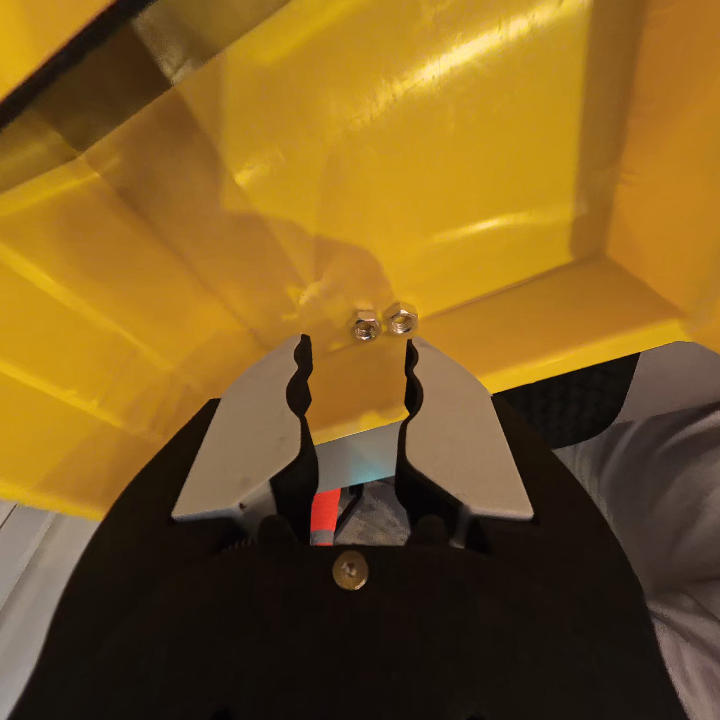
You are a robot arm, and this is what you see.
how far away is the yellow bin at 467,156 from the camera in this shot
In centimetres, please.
Somewhere near 11.6 cm.
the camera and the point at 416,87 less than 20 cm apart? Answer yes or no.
Yes.
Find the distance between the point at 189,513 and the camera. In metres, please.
About 0.062 m from the camera.
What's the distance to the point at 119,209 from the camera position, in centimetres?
That's 11.5 cm.
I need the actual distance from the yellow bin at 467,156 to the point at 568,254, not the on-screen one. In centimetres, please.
About 7.4 cm apart.
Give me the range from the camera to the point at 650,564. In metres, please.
Its depth is about 0.329 m.
